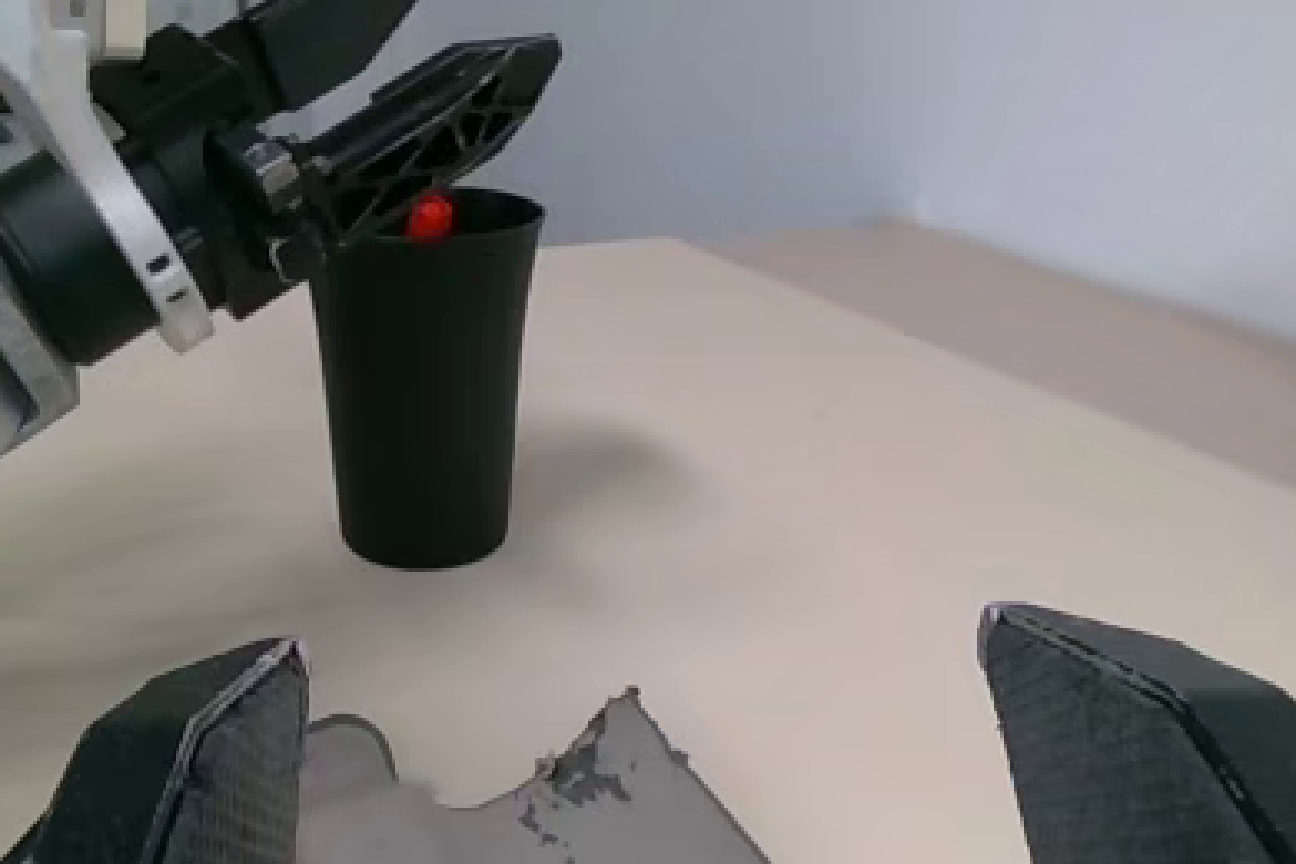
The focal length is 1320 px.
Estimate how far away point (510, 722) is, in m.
0.36
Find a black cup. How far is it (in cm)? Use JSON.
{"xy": [380, 327], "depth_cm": 39.3}
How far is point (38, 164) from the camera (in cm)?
30.4
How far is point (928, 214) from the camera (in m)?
0.90
